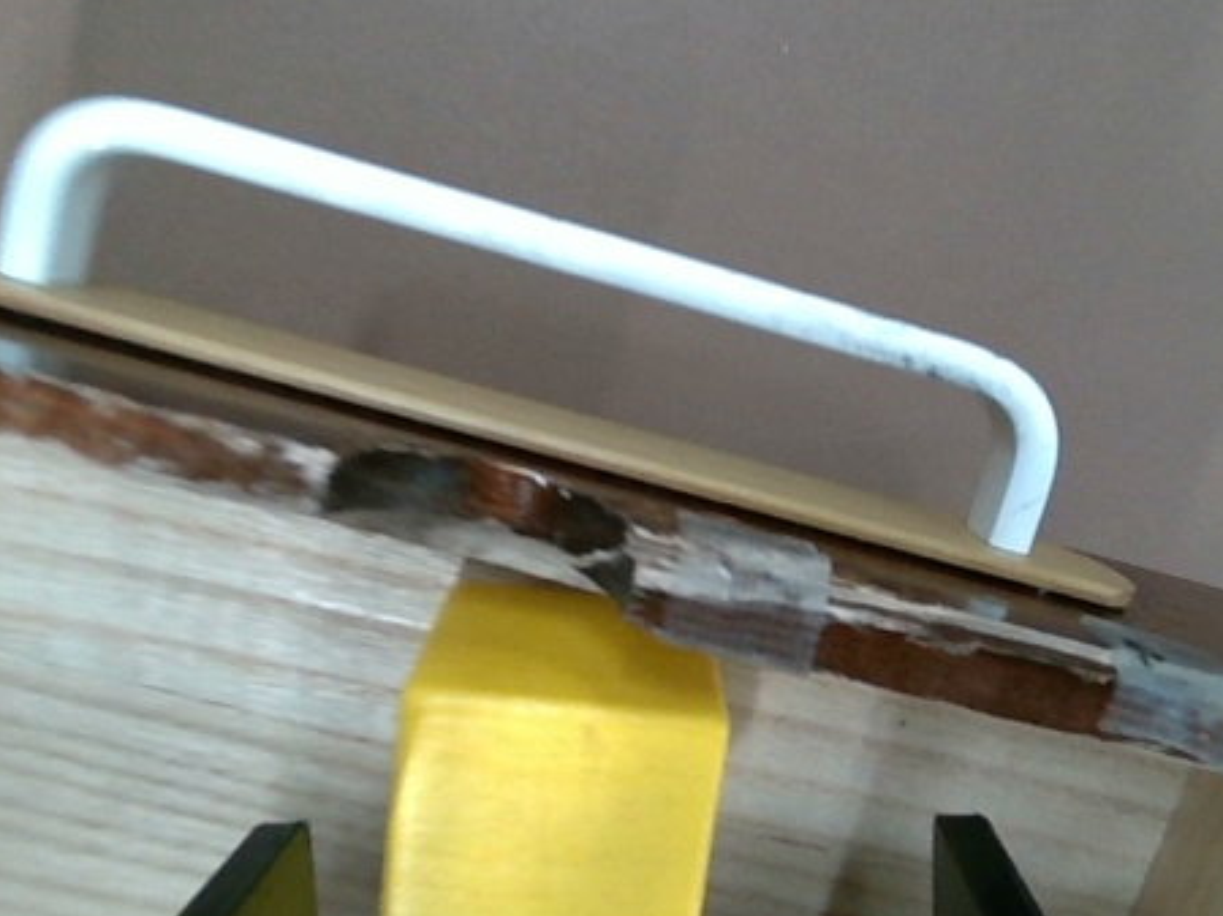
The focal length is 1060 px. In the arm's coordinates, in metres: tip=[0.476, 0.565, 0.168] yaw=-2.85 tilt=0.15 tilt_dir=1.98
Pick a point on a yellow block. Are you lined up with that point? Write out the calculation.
Yellow block: at (555, 792)
Spot straight below the gripper: (625, 835)
Offset right in the picture ≈ -0.009 m
Offset up in the picture ≈ 0.011 m
Picture right, in the arm's axes = (cos(yaw), sin(yaw)) = (cos(-2.85), sin(-2.85)) = (-0.958, -0.287)
Picture up, in the arm's axes = (-sin(yaw), cos(yaw)) = (0.287, -0.958)
Move = offset right · picture right + offset up · picture up = -0.009 · (-0.958, -0.287) + 0.011 · (0.287, -0.958) = (0.012, -0.008) m
New position = tip + move = (0.476, 0.565) + (0.012, -0.008) = (0.488, 0.557) m
Length of the move = √(0.012² + (-0.008)²) = 0.014 m
Lined up (within 0.02 m)? 0.014 < 0.02, so yes
